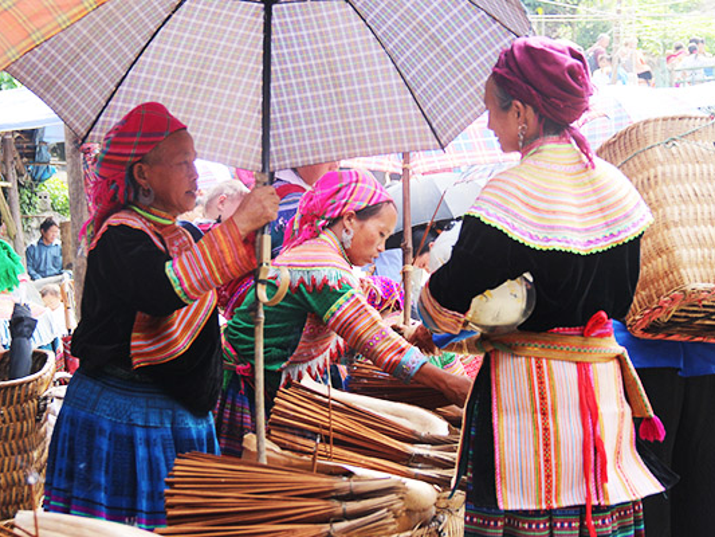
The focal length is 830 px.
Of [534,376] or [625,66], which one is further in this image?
[625,66]

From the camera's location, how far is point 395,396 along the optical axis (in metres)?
3.23

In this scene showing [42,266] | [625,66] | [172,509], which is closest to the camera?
[172,509]

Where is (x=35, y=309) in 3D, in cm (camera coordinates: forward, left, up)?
(695, 271, -34)

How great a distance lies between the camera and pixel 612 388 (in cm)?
239

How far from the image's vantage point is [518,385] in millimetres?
2346

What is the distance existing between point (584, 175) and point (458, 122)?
0.98 meters

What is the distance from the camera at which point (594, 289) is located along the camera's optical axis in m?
2.29

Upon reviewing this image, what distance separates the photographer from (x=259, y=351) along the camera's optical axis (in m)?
2.29

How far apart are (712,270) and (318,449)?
5.11ft

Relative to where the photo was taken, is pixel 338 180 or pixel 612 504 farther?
pixel 338 180

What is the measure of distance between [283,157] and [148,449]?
46.0 inches

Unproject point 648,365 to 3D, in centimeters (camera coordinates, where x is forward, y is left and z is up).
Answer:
(359, -125, -42)

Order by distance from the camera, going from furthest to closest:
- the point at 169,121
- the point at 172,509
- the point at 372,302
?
1. the point at 372,302
2. the point at 169,121
3. the point at 172,509

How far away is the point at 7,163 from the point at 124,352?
37.6ft

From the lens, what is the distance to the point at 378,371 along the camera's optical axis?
3.32m

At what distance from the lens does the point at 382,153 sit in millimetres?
3182

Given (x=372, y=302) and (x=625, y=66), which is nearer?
(x=372, y=302)

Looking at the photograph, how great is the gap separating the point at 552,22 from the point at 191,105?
3577 centimetres

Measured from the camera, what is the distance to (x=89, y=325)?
8.07 ft

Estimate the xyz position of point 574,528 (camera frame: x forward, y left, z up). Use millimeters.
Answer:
(2349, -611, -730)

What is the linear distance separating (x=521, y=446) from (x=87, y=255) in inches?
53.6

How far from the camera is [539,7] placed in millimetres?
30799
